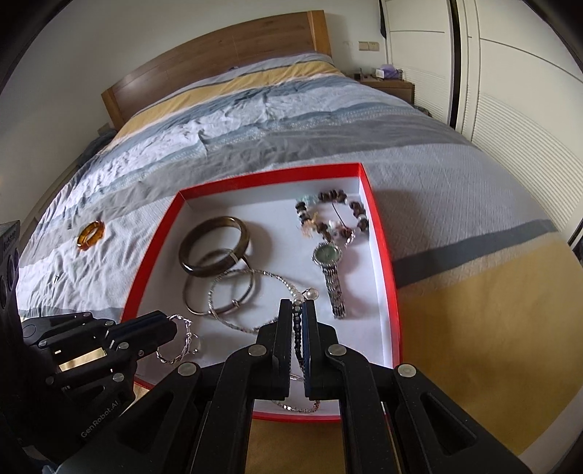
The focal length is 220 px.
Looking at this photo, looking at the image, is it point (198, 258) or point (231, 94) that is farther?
point (231, 94)

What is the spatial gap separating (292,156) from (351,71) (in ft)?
5.520

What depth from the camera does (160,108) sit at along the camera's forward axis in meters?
0.998

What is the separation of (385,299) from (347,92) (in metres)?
0.685

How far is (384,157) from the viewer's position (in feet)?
0.880

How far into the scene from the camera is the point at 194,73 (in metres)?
1.140

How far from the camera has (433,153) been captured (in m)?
0.264

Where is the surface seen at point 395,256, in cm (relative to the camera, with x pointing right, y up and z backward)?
(8.0, -0.6, -17.2)

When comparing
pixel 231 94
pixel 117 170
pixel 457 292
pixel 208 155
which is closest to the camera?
pixel 457 292

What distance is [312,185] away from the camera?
0.729 ft

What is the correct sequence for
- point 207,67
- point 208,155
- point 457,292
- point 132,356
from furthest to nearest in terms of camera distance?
point 207,67
point 208,155
point 457,292
point 132,356

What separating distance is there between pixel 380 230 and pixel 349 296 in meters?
0.054

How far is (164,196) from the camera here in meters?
0.311

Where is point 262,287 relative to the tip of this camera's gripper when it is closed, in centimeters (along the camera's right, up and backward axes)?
(-3.0, 0.5, -5.3)

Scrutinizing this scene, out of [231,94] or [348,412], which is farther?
[231,94]

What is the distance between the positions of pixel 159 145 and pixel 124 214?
0.401 metres

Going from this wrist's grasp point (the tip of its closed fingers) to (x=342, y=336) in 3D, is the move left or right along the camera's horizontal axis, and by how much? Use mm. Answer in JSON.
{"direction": "right", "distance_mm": 30}

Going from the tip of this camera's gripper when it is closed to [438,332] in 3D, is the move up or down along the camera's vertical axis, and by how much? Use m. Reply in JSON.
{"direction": "down", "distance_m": 0.022}

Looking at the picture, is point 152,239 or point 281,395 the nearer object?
point 281,395

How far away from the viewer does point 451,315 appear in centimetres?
12.9

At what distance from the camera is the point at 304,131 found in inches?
14.53

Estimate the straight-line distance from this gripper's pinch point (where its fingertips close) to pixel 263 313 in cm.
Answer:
4.9

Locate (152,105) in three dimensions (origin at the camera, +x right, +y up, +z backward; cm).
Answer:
(-94.6, 93.6, -102.5)

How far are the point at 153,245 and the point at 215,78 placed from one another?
1.408 meters

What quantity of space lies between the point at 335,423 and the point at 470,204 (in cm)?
24.7

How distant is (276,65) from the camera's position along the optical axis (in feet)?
3.285

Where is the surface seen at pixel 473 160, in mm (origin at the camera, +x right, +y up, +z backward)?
(271, 135, -247)
